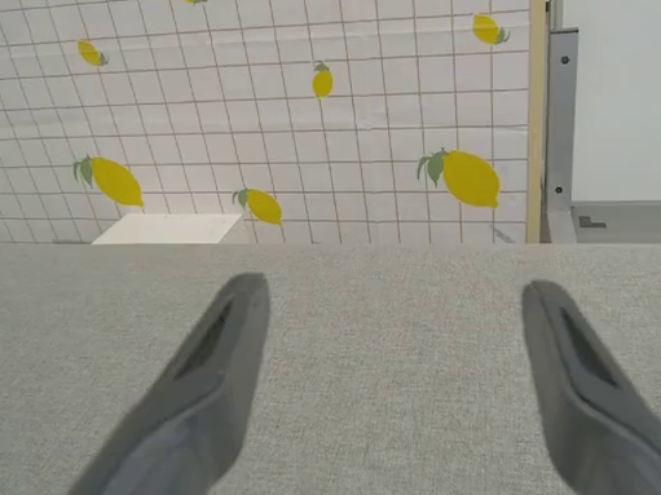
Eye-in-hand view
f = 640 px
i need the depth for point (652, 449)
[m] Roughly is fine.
0.07 meters
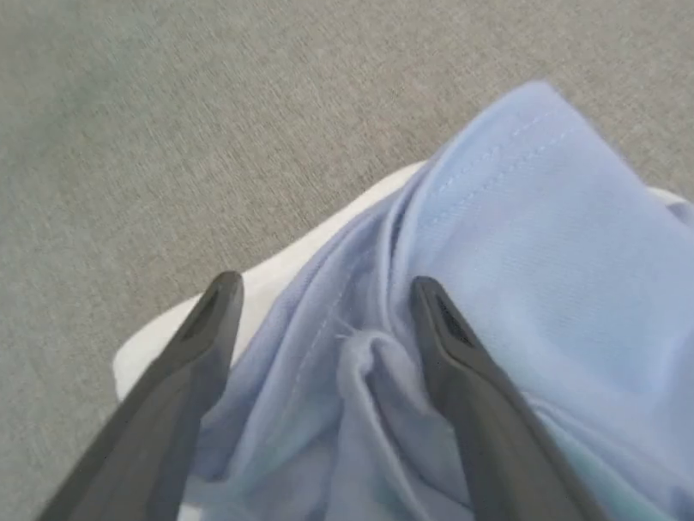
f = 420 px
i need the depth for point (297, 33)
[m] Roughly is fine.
0.18 meters
